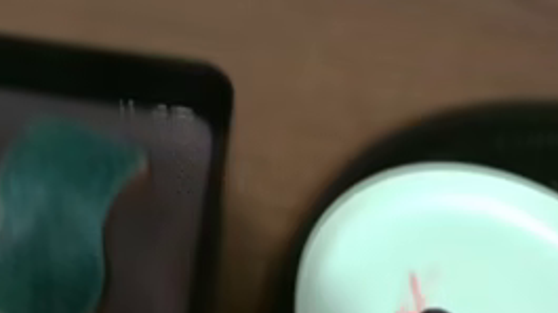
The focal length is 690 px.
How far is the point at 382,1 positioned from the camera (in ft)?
1.682

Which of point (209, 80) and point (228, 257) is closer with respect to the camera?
point (228, 257)

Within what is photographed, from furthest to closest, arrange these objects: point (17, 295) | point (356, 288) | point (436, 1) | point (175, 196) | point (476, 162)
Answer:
point (436, 1), point (476, 162), point (175, 196), point (356, 288), point (17, 295)

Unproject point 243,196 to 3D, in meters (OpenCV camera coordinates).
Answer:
(-0.021, 0.022, 0.390)

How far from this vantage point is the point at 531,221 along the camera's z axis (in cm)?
39.1

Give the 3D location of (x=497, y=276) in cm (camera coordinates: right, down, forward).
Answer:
(10.9, 6.0, 37.8)

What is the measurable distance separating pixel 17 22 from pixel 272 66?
17.8 centimetres

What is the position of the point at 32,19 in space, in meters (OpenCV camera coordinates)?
(-0.171, -0.095, 0.450)

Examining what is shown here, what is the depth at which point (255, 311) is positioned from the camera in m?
0.349

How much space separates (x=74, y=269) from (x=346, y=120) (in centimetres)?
19.8

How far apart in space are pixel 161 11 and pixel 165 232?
18.1 cm

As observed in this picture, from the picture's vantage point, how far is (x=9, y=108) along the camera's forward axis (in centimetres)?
39.8

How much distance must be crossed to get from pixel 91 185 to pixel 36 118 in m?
0.085

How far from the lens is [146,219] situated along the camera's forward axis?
1.208ft

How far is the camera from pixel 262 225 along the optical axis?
0.380 metres

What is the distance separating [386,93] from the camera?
17.94 inches

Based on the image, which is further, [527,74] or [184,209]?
[527,74]

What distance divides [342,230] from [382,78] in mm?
138

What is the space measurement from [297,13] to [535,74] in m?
0.162

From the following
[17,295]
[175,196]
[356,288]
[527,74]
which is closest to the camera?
[17,295]

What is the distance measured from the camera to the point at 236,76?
445 millimetres

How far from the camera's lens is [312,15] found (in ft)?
1.616

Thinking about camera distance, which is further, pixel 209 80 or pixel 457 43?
pixel 457 43
